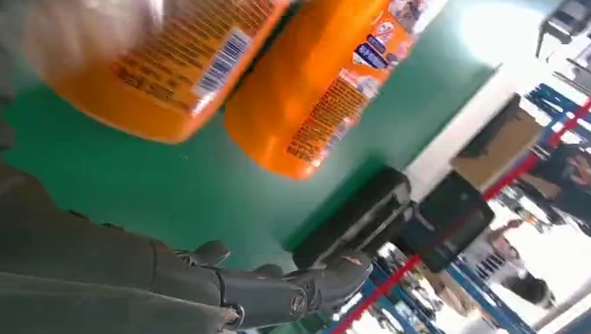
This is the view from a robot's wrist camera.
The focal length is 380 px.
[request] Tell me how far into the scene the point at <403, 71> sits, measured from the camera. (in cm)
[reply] Approximately 47.4 centimetres.
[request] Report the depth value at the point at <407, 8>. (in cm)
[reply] 23.0 centimetres.
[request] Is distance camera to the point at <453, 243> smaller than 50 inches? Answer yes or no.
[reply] no
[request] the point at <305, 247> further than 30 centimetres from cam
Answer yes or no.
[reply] yes
